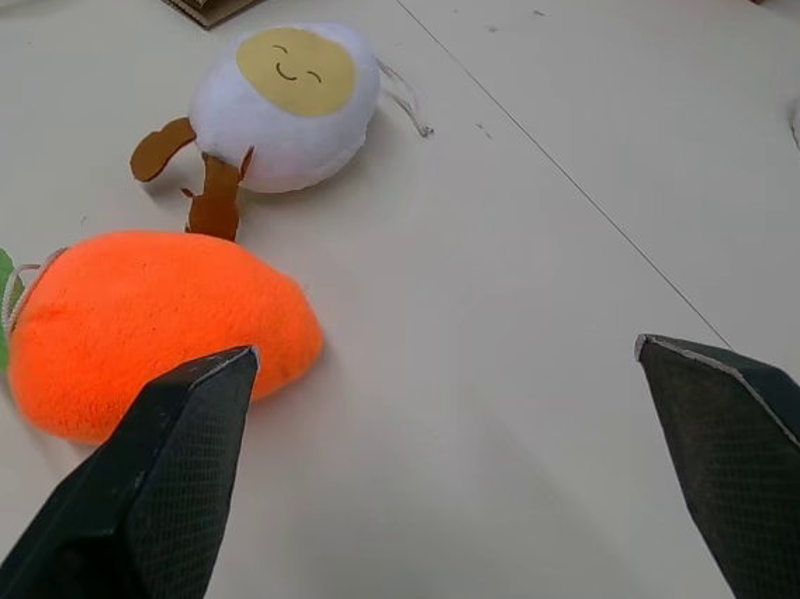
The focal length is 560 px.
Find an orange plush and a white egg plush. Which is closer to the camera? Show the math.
Orange plush: at (128, 307), depth ≈ 15.8 cm
White egg plush: at (290, 93), depth ≈ 22.0 cm
Comparison: 15.8 < 22.0
Closer: orange plush
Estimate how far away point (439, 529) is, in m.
0.191
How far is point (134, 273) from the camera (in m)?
0.164
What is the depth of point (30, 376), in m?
0.153
